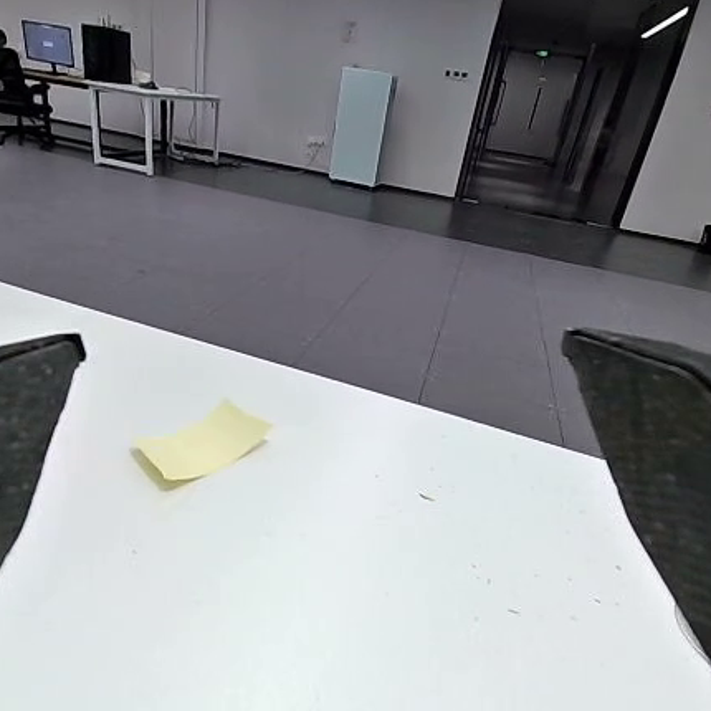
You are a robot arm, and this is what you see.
The longest side of the yellow sticky note near (202, 439) is approximately 88 millimeters.
The distance from the camera to the yellow sticky note near (202, 439) comes out to 362 millimeters.
